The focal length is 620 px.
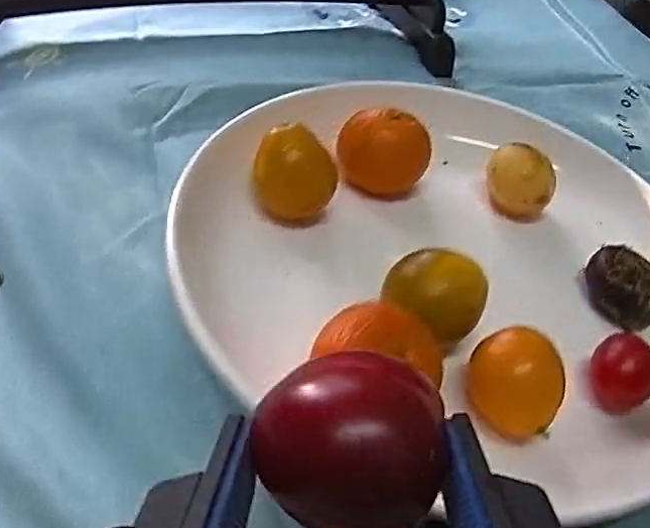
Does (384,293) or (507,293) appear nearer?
(384,293)

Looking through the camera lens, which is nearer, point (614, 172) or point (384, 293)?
point (384, 293)

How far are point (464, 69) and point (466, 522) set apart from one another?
407 mm

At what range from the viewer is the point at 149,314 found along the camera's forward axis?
0.785 feet

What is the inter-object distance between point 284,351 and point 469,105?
7.62 inches

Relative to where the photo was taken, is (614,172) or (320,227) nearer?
(320,227)

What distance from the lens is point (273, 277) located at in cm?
25.8

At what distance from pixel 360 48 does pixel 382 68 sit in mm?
25

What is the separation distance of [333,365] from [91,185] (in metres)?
0.213

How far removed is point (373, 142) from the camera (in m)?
0.289

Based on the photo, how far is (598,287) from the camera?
0.264 metres

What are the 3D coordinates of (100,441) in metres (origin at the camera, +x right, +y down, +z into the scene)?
(-0.077, 0.061, 0.197)

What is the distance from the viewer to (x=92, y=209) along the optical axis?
0.278 meters

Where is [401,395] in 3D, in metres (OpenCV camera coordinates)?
(0.014, 0.025, 0.114)

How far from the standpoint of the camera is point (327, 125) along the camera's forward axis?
1.043 ft

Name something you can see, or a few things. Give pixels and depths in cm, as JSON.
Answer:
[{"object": "smooth dark-red plum", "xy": [351, 444], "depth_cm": 10.7}]

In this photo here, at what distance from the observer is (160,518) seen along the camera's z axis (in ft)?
0.292

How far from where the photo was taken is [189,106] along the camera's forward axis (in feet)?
1.130
